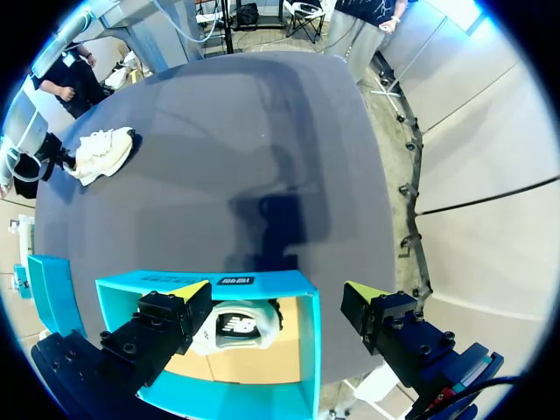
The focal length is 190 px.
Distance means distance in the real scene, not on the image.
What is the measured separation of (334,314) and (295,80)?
0.589 meters

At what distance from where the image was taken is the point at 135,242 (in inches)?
13.13

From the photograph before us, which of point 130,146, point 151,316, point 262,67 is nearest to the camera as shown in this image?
point 151,316

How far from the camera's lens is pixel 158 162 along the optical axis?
361 mm

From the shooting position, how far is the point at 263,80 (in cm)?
40.6

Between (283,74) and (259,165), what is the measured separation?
0.981ft

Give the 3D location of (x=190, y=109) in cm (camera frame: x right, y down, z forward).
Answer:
(-22.8, -26.9, 38.3)

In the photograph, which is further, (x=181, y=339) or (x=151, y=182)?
(x=151, y=182)

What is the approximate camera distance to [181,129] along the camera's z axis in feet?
1.229

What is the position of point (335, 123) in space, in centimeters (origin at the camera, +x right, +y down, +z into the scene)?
(13.8, -22.0, 39.9)

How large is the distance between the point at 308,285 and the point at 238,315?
0.136 metres

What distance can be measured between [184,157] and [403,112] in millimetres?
1986

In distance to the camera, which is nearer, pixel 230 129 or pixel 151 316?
pixel 151 316

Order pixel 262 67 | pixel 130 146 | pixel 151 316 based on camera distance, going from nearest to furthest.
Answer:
pixel 151 316, pixel 130 146, pixel 262 67

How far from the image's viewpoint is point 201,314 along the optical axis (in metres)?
0.089

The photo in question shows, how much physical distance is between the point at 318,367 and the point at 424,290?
156.9cm

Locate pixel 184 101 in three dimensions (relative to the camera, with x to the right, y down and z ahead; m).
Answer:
(-0.256, -0.304, 0.386)

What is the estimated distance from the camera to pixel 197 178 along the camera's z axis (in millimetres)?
362

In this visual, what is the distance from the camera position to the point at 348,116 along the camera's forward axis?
0.405 m

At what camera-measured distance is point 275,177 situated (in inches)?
14.61

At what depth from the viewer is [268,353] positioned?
1.034 feet

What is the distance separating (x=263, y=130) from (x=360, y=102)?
0.293 metres

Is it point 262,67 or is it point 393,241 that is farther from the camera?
point 262,67
